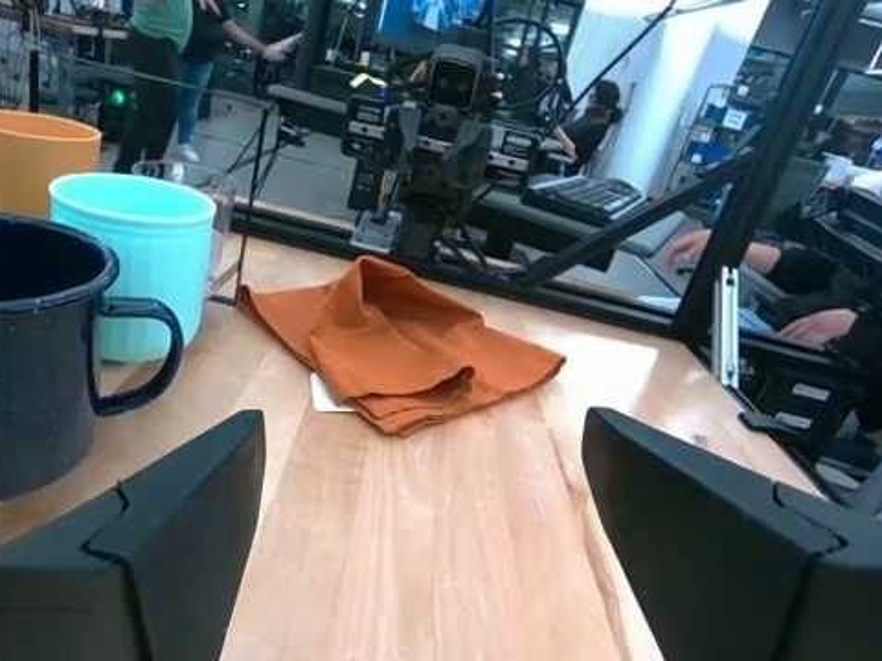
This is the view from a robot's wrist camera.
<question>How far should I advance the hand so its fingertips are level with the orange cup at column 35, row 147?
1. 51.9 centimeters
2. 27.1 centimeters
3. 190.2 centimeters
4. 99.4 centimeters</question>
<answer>2. 27.1 centimeters</answer>
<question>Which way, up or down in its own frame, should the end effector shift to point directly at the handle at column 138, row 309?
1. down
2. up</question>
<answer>1. down</answer>
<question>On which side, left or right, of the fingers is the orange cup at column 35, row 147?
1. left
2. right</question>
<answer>1. left</answer>
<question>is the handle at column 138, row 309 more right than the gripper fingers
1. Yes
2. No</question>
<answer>2. No</answer>
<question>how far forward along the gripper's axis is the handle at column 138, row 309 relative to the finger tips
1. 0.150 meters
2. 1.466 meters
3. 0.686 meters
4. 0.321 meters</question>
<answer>1. 0.150 meters</answer>
